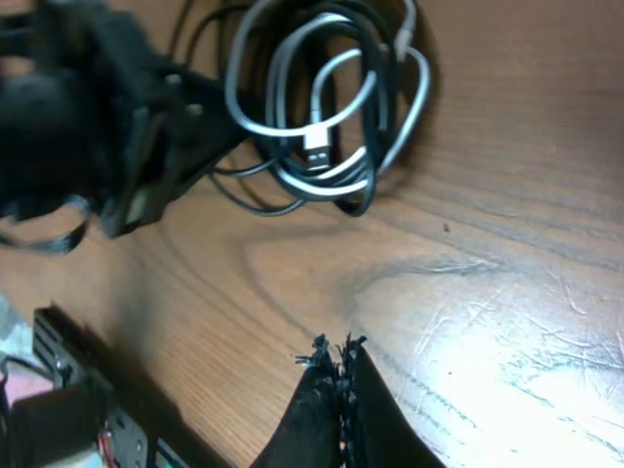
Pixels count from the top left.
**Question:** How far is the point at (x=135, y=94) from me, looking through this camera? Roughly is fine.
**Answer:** 0.16 meters

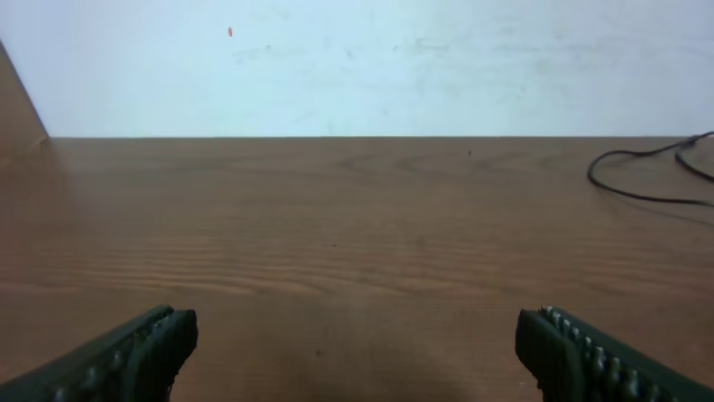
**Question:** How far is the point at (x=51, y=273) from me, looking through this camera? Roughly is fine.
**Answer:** 0.35 meters

